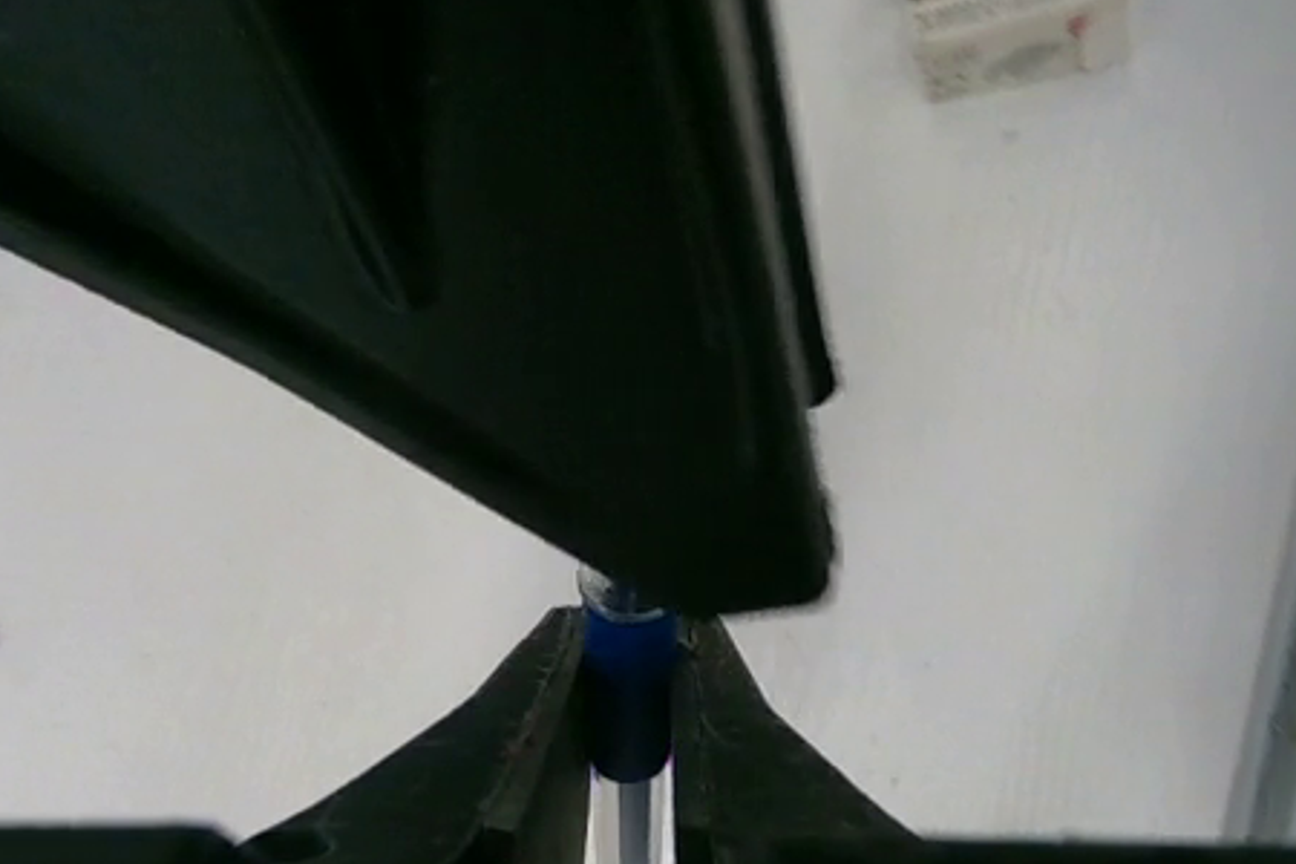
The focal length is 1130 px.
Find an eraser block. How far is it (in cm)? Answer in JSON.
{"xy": [1000, 36], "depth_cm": 30.2}
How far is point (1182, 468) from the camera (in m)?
0.288
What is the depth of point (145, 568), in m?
0.411
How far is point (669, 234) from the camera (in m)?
0.063
